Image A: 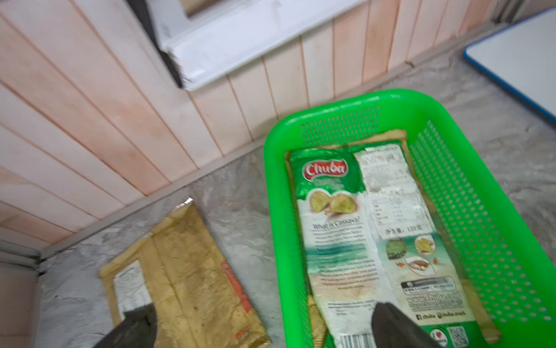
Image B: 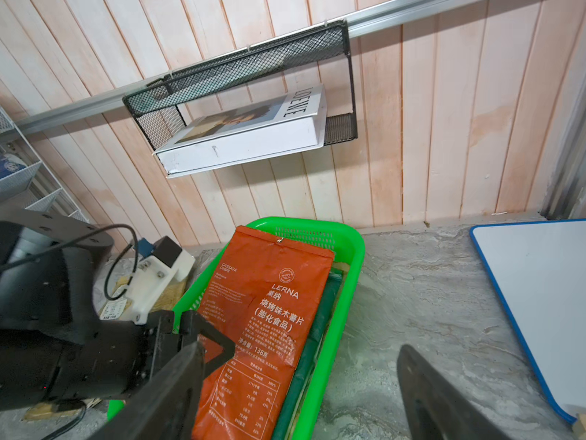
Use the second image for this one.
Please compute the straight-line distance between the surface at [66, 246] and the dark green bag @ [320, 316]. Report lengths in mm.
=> roughly 303 mm
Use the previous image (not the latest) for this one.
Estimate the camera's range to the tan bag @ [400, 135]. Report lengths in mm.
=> It's roughly 388 mm from the lens.
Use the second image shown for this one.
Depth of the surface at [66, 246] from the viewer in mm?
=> I'd say 173 mm.
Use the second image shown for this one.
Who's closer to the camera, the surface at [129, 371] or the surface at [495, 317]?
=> The surface at [129, 371] is nearer.
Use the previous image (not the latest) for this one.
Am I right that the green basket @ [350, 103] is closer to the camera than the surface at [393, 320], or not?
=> No
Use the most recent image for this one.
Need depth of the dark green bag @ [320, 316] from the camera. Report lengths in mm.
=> About 372 mm.
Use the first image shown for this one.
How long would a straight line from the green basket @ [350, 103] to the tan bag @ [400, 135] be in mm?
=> It's about 99 mm.
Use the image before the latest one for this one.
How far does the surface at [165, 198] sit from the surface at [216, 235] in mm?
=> 155 mm
